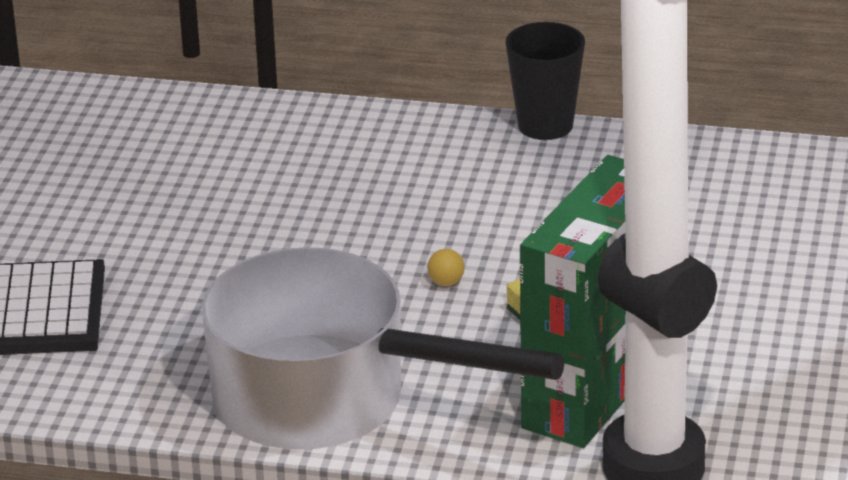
Question: What's the camera-distance offset of the spot at <251, 26> beyond the spot at <575, 155>?
Answer: about 1.92 m

Question: Give me the depth of the box located at <574, 310>.
Answer: about 2.44 m

Question: How far are the pot located at <319, 322> and the box located at <574, 310> from each other?
Answer: about 0.30 m

Question: The spot at <575, 155> and the spot at <357, 374>: distance?
Answer: about 0.50 m

Question: The pot located at <319, 322> is how far from the camera?
Answer: about 2.65 m

Question: What's the z-distance of the cup located at <545, 77> from the camera?
Answer: about 2.88 m

